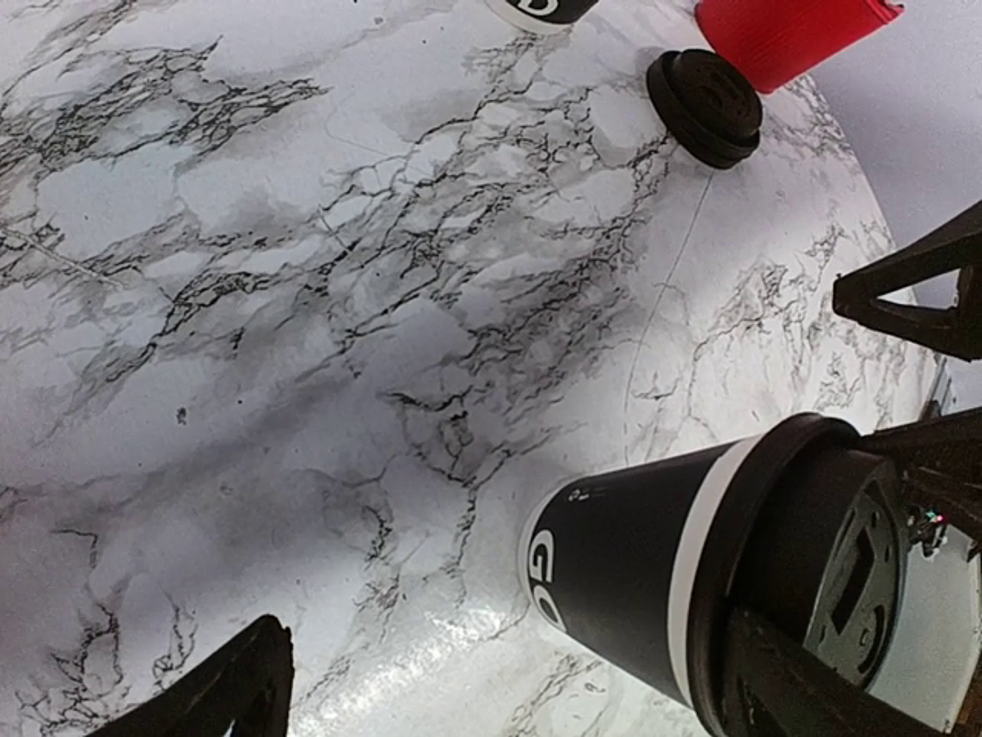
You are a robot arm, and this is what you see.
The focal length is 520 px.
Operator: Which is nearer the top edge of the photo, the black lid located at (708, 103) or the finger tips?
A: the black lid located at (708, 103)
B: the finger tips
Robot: A
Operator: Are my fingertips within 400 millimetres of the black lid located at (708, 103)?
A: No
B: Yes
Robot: B
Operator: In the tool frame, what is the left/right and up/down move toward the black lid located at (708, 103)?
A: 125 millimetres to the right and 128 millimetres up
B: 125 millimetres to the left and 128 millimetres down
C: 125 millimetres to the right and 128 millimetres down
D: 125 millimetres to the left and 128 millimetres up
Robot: A
